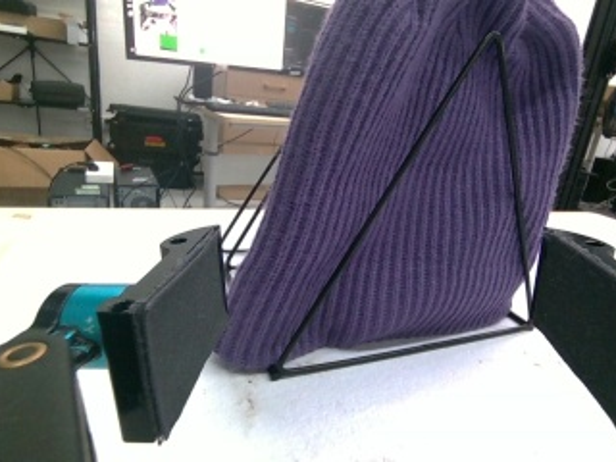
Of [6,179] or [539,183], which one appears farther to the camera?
[6,179]

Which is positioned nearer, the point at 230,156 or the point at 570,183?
the point at 570,183

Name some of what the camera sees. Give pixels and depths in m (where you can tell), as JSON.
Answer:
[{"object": "wire stand", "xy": [384, 199]}, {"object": "beanie", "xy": [422, 174], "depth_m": 0.219}]

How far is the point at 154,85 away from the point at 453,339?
3.096 metres

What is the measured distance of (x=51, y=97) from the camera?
2.562 metres

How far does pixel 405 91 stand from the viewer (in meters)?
0.189

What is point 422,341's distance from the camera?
0.860 feet

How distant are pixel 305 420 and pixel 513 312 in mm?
193

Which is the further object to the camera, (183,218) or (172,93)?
(172,93)

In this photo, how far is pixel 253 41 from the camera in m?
1.725

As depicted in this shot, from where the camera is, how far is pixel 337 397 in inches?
8.20

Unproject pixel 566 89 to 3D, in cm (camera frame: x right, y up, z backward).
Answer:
(15.0, 8.2, -23.0)

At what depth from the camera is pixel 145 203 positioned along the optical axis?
65.82 inches

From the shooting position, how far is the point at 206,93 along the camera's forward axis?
1812mm

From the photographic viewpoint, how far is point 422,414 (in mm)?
201

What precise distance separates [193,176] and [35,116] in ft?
3.446

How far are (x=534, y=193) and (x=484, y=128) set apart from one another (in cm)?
5.8

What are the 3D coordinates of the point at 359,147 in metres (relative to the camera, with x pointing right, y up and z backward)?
(0.023, 0.038, -0.187)
